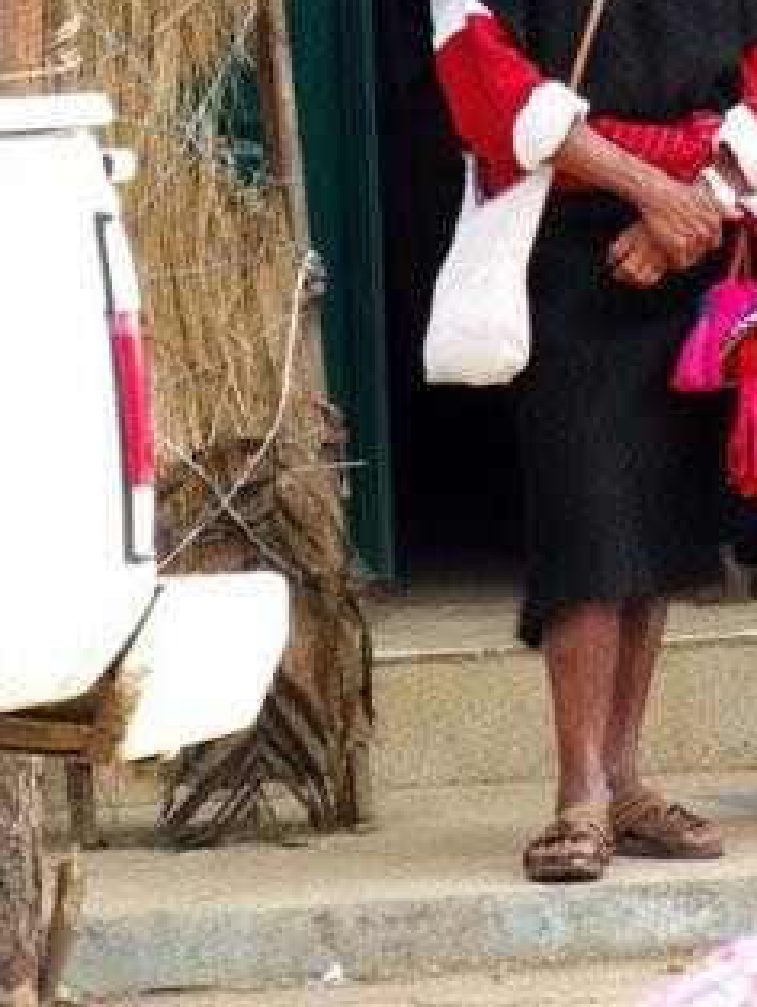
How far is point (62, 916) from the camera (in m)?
11.447
